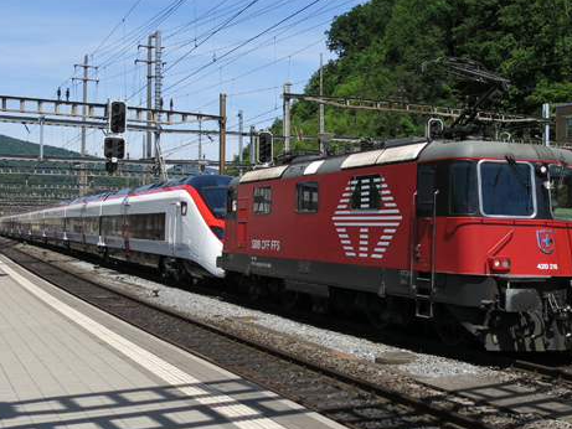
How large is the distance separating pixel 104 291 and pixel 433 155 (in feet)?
43.1

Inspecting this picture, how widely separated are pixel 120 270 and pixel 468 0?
43.4 metres

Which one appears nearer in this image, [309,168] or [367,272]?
[367,272]

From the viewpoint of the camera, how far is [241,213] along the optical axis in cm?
1835

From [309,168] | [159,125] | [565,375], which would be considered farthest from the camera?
[159,125]

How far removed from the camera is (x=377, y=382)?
30.7 ft

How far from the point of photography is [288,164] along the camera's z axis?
54.6 ft

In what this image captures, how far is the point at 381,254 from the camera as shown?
12.4 m

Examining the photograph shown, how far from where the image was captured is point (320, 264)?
14447 mm

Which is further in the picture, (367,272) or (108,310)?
(108,310)

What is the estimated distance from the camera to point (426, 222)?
37.0ft

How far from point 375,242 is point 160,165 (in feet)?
68.3

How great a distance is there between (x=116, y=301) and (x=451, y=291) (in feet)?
35.1

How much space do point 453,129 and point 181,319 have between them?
6.88 metres

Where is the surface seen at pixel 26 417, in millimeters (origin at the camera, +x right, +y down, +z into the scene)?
(-2527, 1978, 7135)

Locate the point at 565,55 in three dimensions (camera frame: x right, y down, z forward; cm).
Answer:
(2183, -1246, 5771)

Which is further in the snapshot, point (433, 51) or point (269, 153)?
point (433, 51)

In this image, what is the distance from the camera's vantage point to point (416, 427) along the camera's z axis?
23.8 feet

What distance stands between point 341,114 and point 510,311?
67344 millimetres

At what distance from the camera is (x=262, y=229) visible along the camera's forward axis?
17.1 m

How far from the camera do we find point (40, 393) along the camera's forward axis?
26.8ft

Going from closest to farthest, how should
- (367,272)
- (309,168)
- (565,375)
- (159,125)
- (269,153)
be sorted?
(565,375) < (367,272) < (309,168) < (269,153) < (159,125)

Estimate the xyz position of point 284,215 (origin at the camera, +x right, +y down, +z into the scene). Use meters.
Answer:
(-0.03, 0.02, 16.02)
